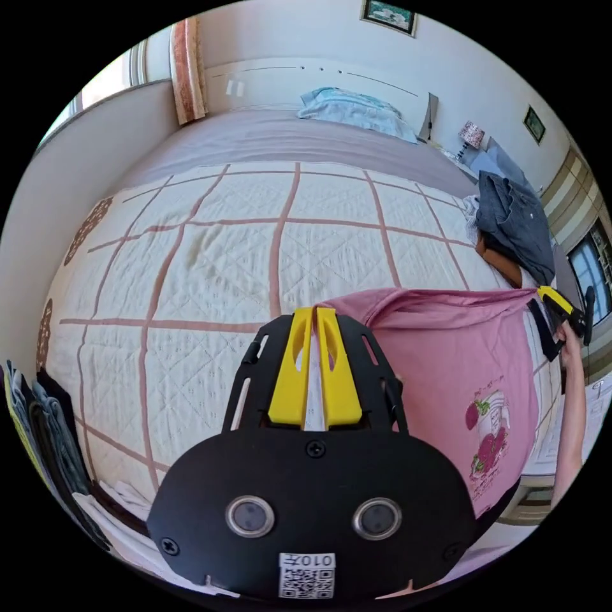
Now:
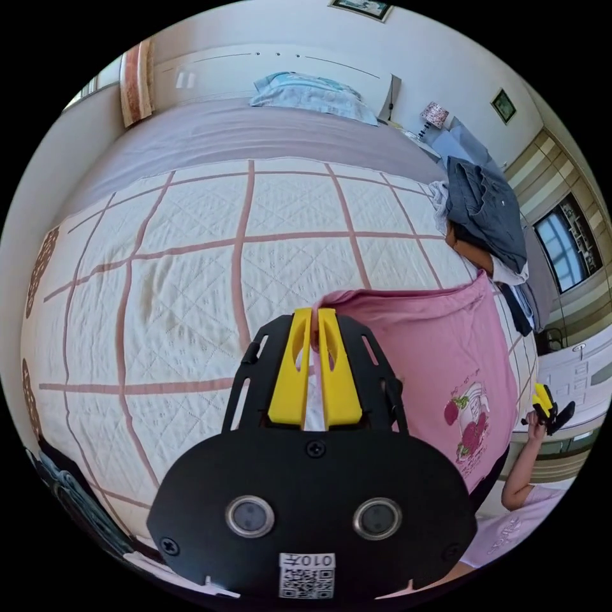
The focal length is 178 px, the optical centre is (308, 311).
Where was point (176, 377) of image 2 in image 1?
[203, 317]
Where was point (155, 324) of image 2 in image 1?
[196, 272]
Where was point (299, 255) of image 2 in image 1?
[333, 236]
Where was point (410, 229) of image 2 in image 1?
[440, 233]
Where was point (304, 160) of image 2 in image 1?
[345, 166]
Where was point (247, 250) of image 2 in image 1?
[287, 228]
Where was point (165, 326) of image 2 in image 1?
[205, 274]
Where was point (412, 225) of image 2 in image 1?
[442, 230]
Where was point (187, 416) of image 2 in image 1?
[201, 354]
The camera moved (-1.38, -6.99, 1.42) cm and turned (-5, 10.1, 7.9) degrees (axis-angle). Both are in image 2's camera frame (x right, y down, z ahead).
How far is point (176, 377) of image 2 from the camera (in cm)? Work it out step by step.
Match in image 1: (203, 317)
Lens distortion: too large to triangulate
Depth by eye ≈ 17.8 cm
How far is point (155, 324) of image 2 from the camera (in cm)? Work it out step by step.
Match in image 1: (196, 272)
Lens distortion: too large to triangulate
Depth by eye ≈ 19.0 cm
